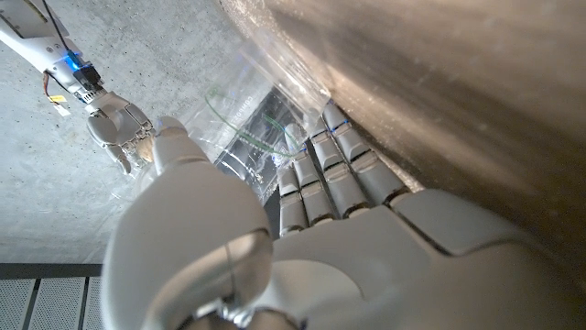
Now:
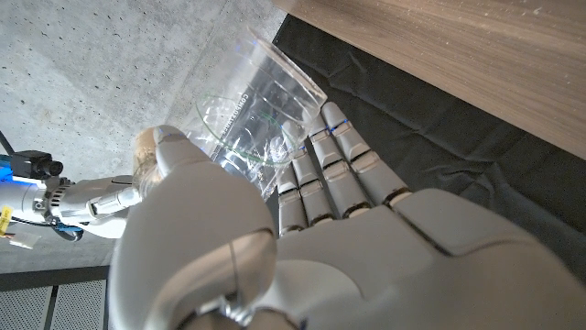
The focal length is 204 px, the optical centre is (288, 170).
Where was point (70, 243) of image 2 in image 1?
[60, 240]
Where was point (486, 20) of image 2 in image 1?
hidden
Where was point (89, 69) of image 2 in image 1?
hidden
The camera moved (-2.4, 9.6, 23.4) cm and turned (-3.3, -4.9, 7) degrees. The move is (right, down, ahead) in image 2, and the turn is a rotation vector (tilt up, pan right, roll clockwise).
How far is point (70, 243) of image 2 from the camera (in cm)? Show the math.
Match in image 1: (60, 240)
Lens distortion: small, but non-square pixels can throw off triangulation
Estimated depth ≈ 101.1 cm
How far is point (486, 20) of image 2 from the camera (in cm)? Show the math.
Match in image 1: hidden, so can't triangulate
Estimated depth ≈ 21.1 cm
